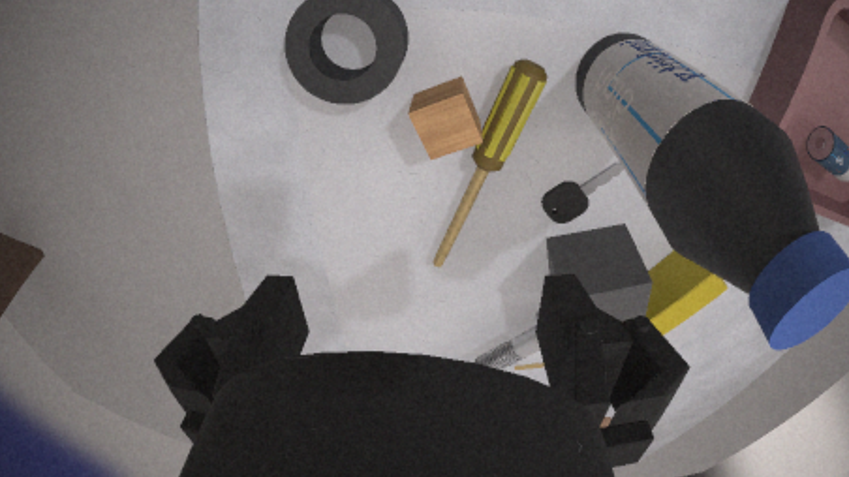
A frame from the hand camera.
the key seen at (575, 196) range from camera (m): 0.224
required lateral move for the block seen at (680, 292): right
forward fingertip travel left to the surface at (695, 53) (m): 0.098
forward gap from fingertips along the gripper's axis to the battery (m): 0.073
